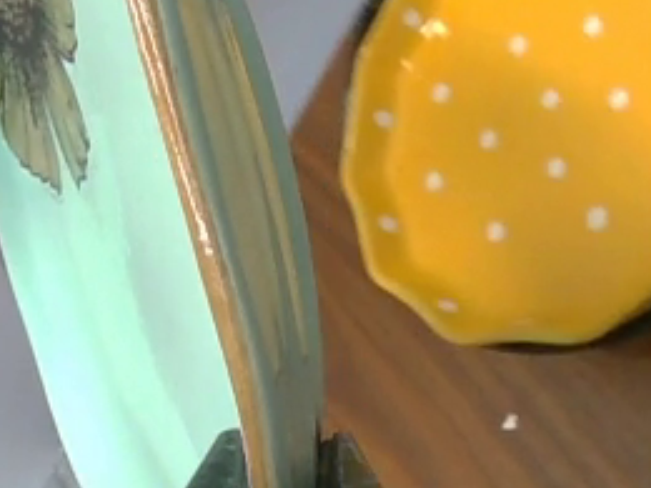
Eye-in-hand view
What distance is the orange plate @ (604, 63) from the camera at in inches? Leave out the unit.

13.4

What distance is pixel (429, 238) from the camera at in inches? Leave out the unit.

14.9

What distance is pixel (216, 76) from the camera at in inches? Leave out the unit.

4.5

What distance is pixel (246, 148) from the camera at in inches? Leave out the unit.

4.6

What distance is pixel (386, 241) from the camera at in inches? Leave out the unit.

15.1

